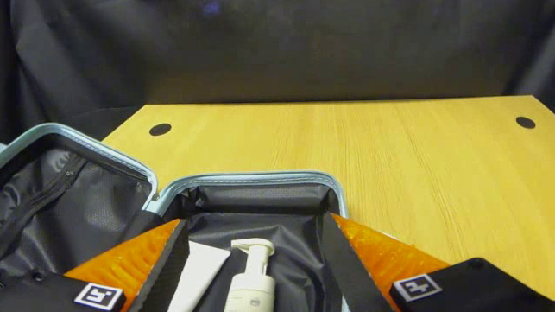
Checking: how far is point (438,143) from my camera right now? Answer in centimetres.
47.4
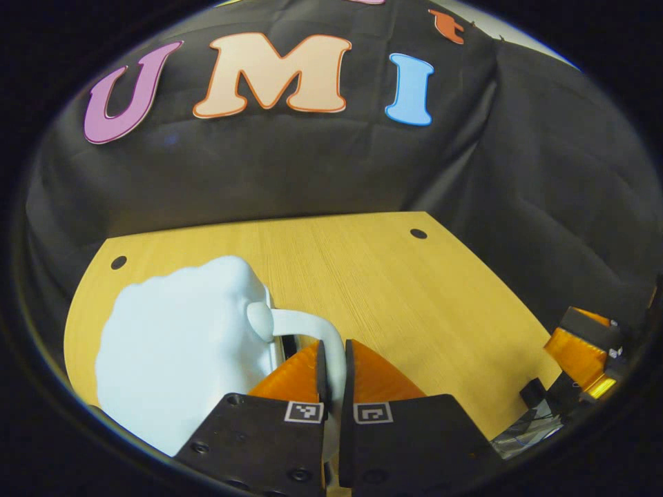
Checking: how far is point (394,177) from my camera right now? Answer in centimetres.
62.4
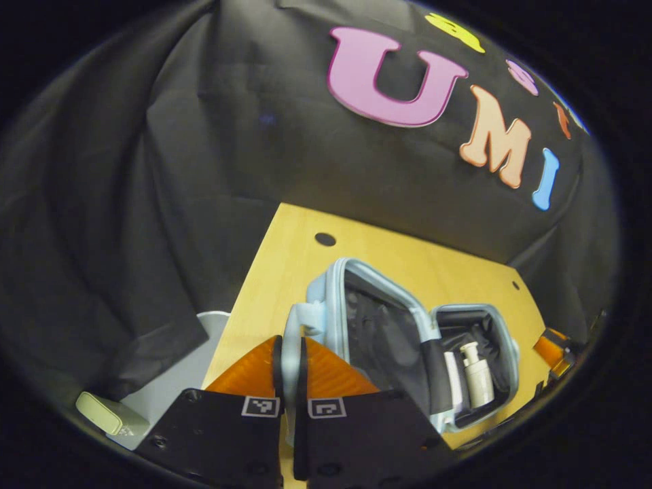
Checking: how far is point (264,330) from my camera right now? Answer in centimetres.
29.2
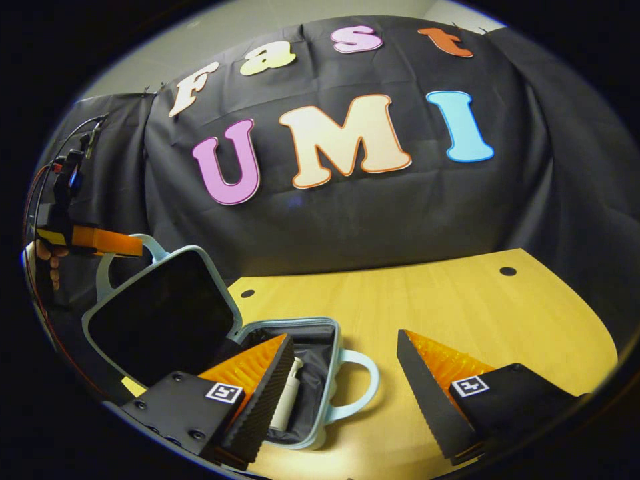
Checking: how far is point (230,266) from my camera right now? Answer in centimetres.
81.1
